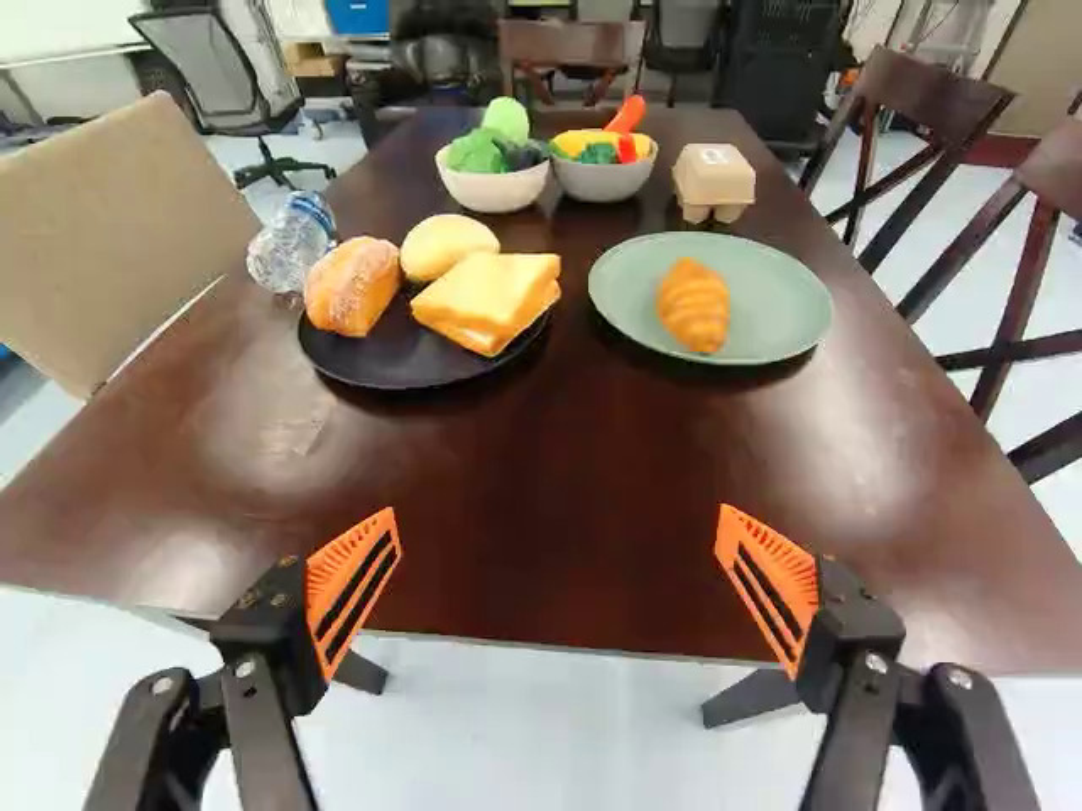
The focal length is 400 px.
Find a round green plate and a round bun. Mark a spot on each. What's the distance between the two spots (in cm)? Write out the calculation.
Round green plate: at (786, 316), depth ≈ 41.7 cm
Round bun: at (447, 244), depth ≈ 43.3 cm
Offset in the image plane ≈ 36.6 cm
Depth offset = 43.3 − 41.7 = 1.6 cm
Distance = √(offset in the image plane² + depth offset²) = √(36.6² + 1.6²) = 36.6 cm
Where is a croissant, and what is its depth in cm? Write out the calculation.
Position in the image: (692, 306)
Edges: (656, 304), (729, 304)
Apparent size = 729 − 656 = 73 px
True size ≈ 6.8 cm
Depth = focal length × true size / apparent size = 400 × 6.8 / 73 = 37.3 cm
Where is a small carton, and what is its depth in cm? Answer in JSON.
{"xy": [714, 183], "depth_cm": 53.3}
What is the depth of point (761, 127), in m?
2.653
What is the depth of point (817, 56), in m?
2.345
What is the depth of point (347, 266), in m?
0.387
